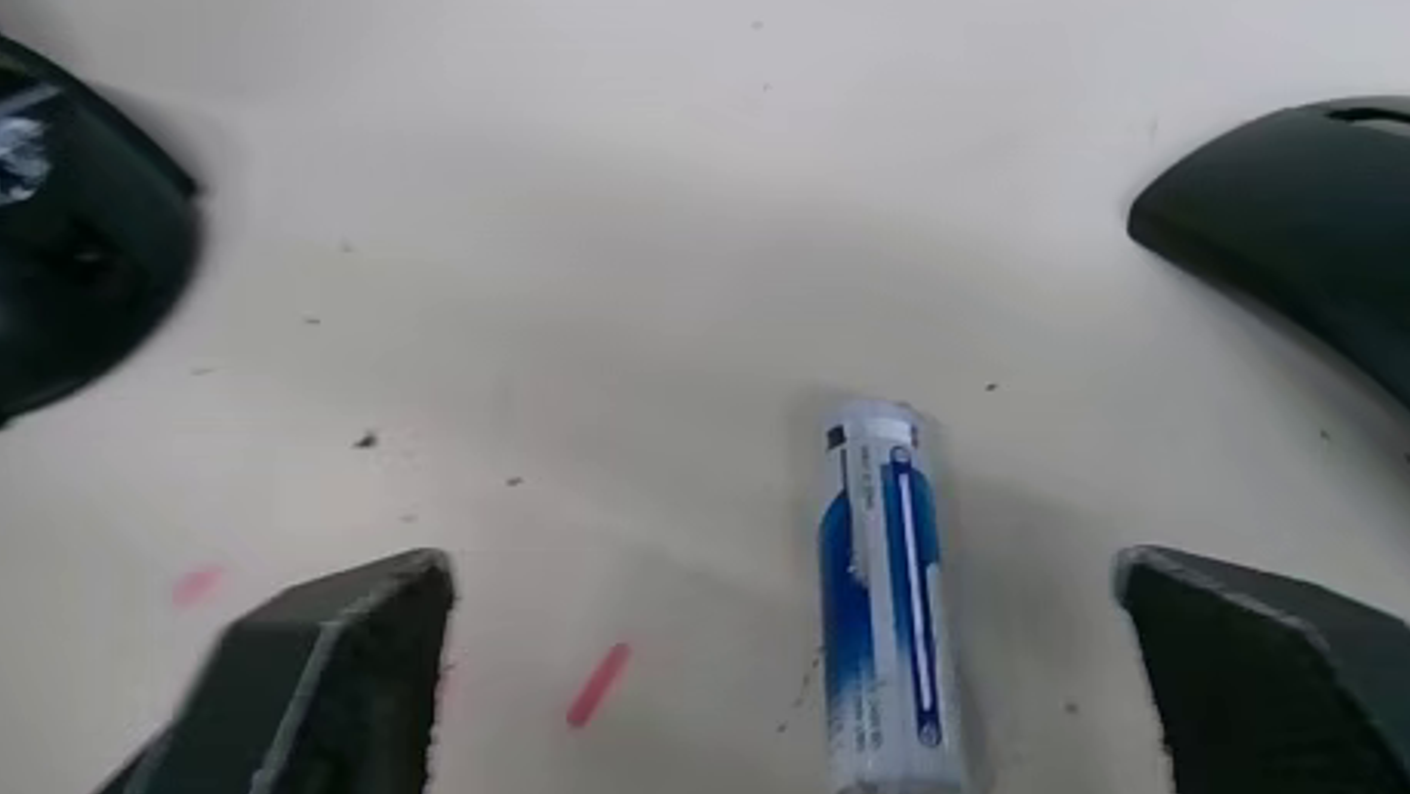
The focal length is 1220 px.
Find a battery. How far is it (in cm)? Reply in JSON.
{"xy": [891, 607], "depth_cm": 13.1}
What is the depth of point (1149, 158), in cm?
18.2
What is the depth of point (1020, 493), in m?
0.149
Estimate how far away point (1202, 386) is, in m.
0.157
